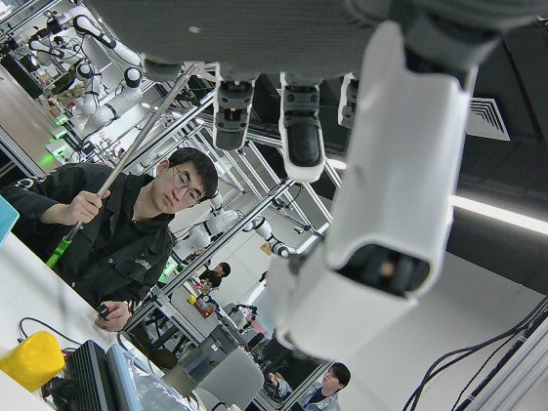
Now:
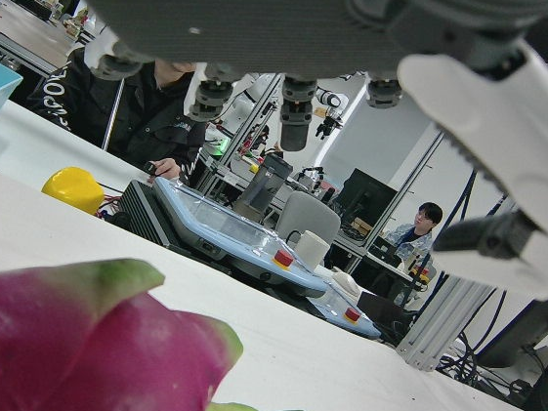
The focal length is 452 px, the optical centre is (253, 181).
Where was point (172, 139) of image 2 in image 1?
[130, 274]
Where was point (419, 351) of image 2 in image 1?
out of view
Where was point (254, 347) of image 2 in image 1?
out of view
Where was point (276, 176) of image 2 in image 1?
[221, 350]
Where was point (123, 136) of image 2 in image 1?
[84, 257]
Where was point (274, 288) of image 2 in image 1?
out of view
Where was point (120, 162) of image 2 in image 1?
[74, 296]
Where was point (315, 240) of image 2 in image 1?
out of view
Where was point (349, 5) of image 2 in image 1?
on the gripper
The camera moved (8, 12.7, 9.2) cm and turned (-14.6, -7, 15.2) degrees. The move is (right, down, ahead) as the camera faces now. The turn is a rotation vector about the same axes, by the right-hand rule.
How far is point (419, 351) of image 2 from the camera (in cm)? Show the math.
In image 1: out of view, so can't triangulate
Depth by eye ≈ 69.2 cm
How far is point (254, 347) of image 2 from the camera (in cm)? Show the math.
In image 1: out of view, so can't triangulate
Depth by eye ≈ 43.1 cm
